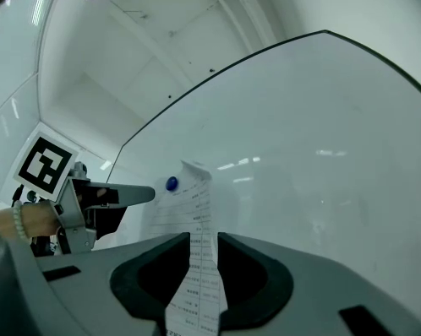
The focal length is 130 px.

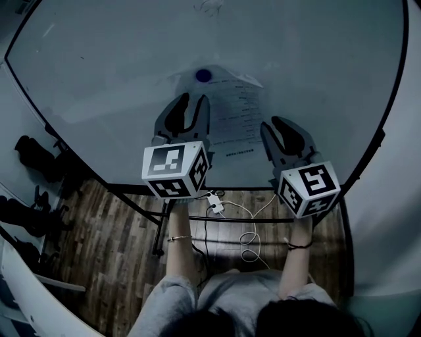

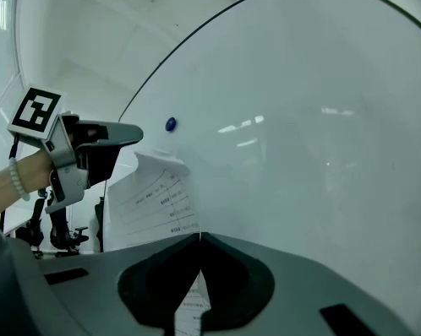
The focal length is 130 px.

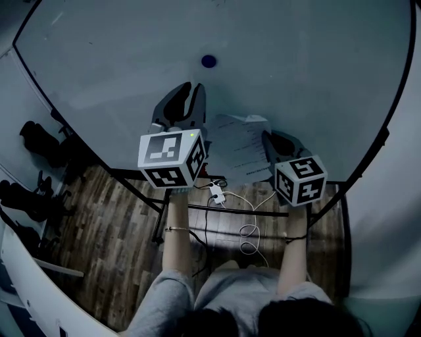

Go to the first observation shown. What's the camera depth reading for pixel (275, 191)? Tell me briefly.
Depth: 135 millimetres.
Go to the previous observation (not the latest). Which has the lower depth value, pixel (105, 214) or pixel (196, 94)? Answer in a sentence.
Pixel (196, 94) sits closer.
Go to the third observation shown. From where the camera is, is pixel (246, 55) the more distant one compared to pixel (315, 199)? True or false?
true
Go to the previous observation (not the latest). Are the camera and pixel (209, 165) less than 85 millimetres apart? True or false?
false
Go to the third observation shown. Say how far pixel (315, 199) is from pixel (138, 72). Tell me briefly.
3286 millimetres
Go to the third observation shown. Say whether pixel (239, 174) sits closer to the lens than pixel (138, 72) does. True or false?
true
